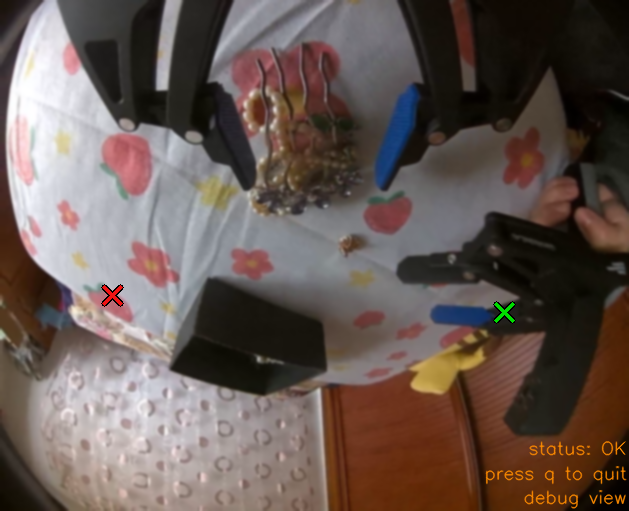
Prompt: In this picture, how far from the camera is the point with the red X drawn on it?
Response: About 20.9 centimeters

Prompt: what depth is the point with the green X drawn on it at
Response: About 14.9 centimeters

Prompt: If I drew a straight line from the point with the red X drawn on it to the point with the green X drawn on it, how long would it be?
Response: About 40.1 centimeters

